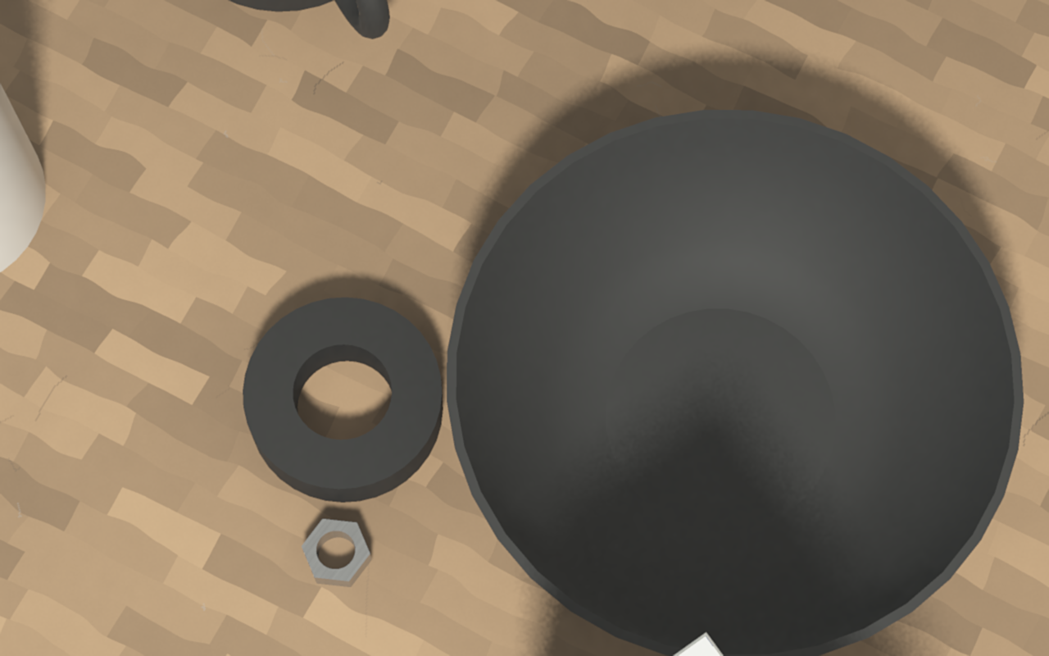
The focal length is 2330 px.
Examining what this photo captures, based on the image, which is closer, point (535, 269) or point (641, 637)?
point (641, 637)

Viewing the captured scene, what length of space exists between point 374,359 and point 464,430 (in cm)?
5.8

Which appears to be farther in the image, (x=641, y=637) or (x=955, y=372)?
(x=955, y=372)

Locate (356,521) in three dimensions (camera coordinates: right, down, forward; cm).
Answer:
(-5.5, 6.3, 75.9)

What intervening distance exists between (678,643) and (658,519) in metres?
0.06

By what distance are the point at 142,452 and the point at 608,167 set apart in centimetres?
17.9

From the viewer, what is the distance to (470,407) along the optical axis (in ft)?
2.38

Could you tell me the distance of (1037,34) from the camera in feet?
2.67

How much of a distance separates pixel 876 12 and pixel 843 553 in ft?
0.65

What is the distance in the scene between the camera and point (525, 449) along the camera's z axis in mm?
747

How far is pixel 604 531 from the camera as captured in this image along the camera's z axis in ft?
2.45

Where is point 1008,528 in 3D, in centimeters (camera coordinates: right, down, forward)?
(15.8, 6.5, 76.1)

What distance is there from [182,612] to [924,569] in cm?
23.6

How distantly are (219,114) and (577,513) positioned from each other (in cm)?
18.9

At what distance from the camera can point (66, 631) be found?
2.452 ft

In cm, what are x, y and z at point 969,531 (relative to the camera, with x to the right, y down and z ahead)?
(13.5, 6.2, 71.0)

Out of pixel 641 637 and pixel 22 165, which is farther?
pixel 22 165

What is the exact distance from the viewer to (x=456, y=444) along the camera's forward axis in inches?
28.09

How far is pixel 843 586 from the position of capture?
0.73 meters

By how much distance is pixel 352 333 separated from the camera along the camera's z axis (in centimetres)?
75.9

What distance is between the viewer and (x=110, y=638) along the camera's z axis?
29.41 inches
